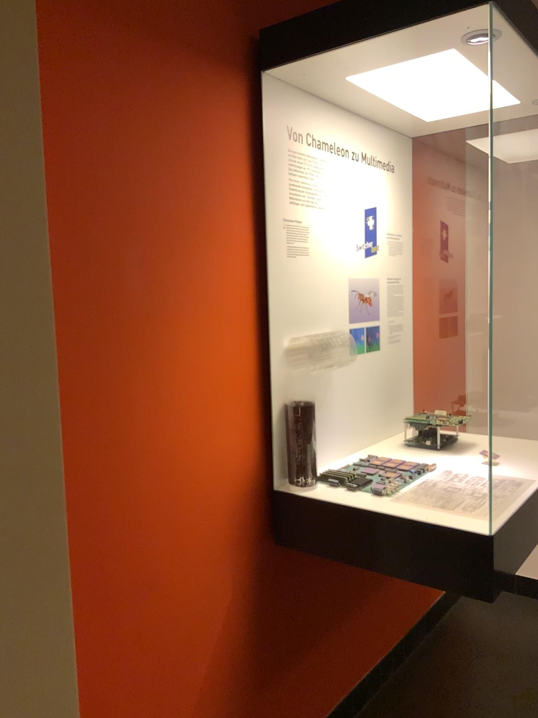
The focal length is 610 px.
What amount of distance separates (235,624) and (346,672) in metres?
0.69

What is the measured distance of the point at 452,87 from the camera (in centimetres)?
167

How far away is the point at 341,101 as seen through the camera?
1793 millimetres

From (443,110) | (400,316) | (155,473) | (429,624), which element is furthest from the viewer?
(429,624)

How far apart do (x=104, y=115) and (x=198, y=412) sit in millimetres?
674

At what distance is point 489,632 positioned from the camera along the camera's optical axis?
8.29 feet

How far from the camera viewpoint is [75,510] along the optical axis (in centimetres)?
117

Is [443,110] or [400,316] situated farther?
[400,316]

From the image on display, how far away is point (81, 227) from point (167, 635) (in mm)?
907

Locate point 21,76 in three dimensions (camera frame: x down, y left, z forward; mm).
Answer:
(-432, 378, 928)

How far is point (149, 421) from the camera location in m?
1.32

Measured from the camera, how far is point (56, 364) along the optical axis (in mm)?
1030

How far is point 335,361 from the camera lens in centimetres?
183

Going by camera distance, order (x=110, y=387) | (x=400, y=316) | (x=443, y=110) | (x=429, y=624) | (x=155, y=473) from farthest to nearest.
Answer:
(x=429, y=624), (x=400, y=316), (x=443, y=110), (x=155, y=473), (x=110, y=387)

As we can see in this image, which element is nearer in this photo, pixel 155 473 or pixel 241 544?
pixel 155 473

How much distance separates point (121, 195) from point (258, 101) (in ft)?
1.70

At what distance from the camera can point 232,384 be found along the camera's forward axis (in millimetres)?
1554

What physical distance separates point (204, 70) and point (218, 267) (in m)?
0.46

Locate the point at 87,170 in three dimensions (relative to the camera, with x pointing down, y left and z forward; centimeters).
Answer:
(-36, 35, 116)

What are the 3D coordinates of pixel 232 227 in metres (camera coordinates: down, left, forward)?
(-0.33, 0.09, 1.52)

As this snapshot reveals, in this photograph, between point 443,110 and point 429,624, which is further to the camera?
point 429,624

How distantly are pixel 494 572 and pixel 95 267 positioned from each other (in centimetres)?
109

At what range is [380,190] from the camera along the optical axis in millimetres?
1901
